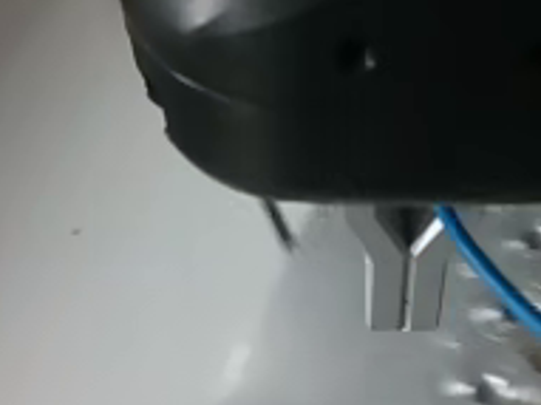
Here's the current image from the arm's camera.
1. Hey, which is nearer the camera, the point at x=295, y=301 or the point at x=531, y=375?
point at x=531, y=375
2. Work out how far the point at x=335, y=284 is from the camera's viewpoint. Use centimeters. Number only.
20.6
3. depth from camera for the point at x=451, y=273
Use centimeters. Number only.
19.4
